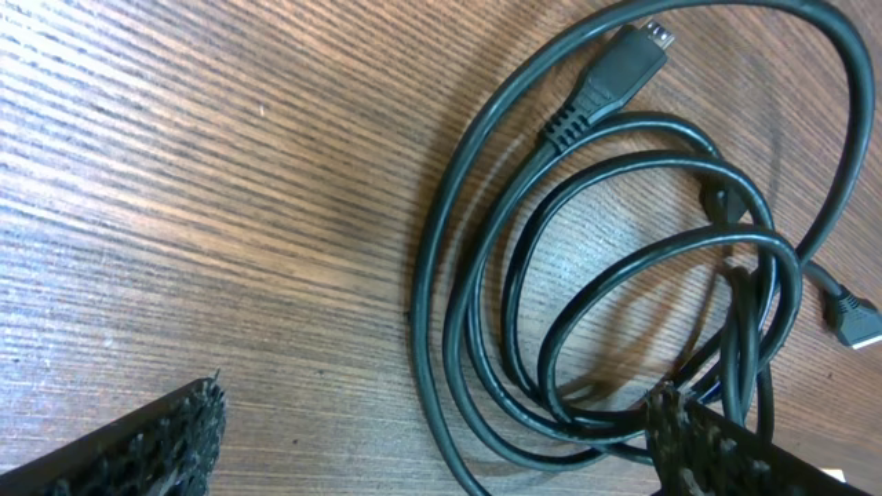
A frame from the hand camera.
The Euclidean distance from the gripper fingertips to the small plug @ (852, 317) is 249 millimeters.
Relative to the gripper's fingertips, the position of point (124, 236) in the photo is higher.
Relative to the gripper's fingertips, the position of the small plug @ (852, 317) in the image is higher.
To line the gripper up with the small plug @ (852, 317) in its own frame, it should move 211 millimeters to the right and 59 millimeters down.
